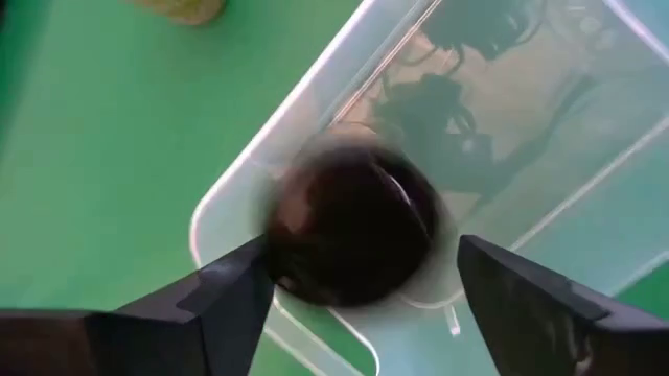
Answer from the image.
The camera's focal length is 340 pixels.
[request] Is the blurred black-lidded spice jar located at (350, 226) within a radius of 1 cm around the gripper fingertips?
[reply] No.
